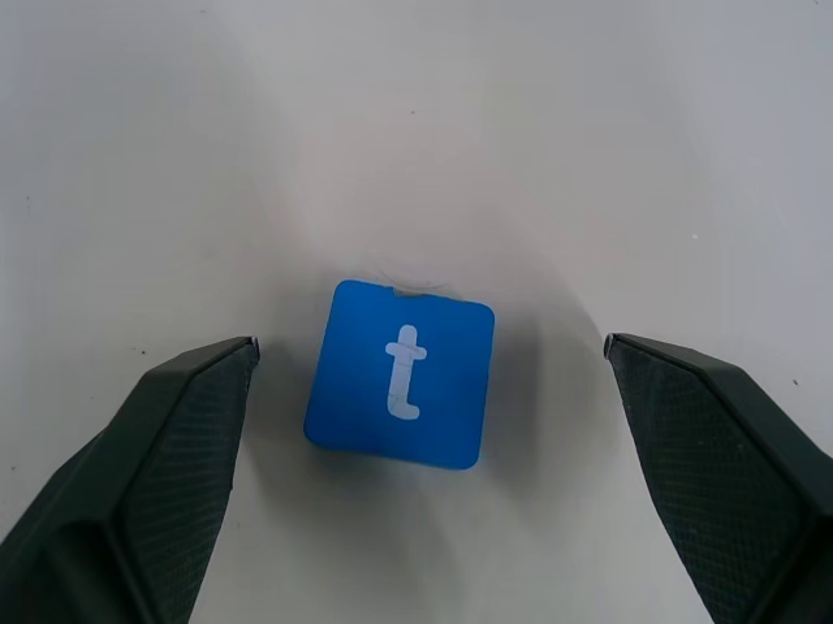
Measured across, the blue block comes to 3.1cm.
